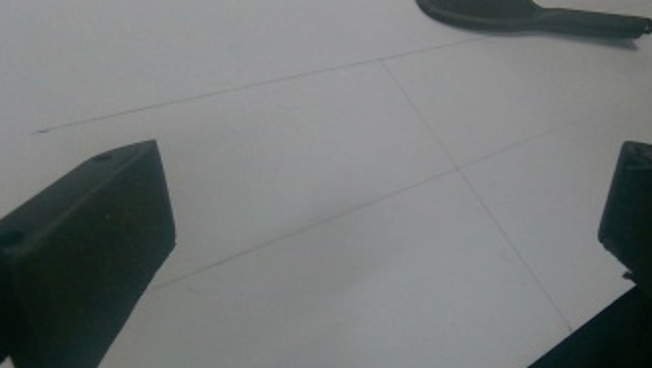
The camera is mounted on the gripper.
In camera coordinates, point (638,181) has a depth of 7.2 cm.
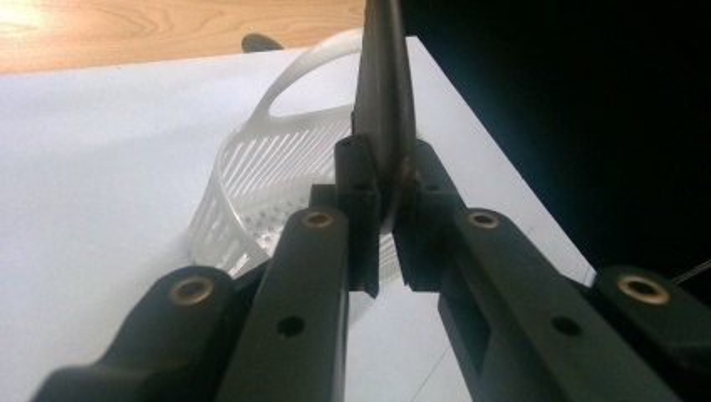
In camera coordinates, point (265,235) has a depth of 24.3 cm.
